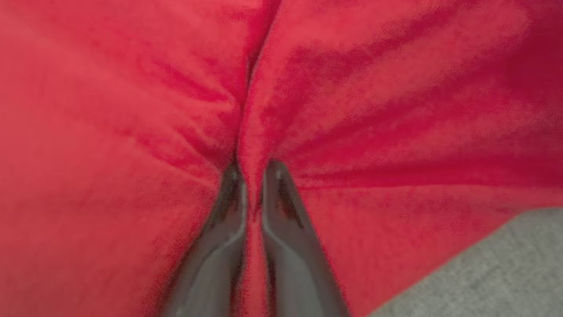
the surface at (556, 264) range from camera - 10.5 centimeters
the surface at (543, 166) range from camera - 10.9 centimeters
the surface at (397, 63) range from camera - 10.8 centimeters
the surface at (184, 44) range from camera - 9.7 centimeters
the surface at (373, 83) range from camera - 10.5 centimeters
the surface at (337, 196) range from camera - 9.7 centimeters
